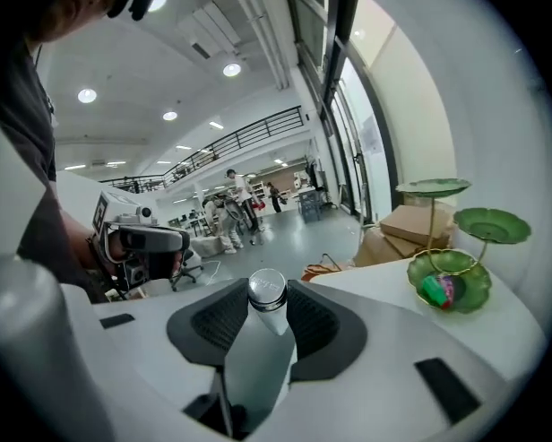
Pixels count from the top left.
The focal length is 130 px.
Query: what depth is point <378, 145> at
Result: Maybe 1.21 metres.
Query: Of point <331, 212> and point <291, 129>, which lies nearer to the camera?
Result: Should be point <331, 212>.
Query: How far does point <248, 228> lie from the point of view of this shot?
Result: Looks like 3.76 metres.
Query: Depth to point <220, 96>, please.
Result: Point <220, 96> sits about 3.79 metres away.
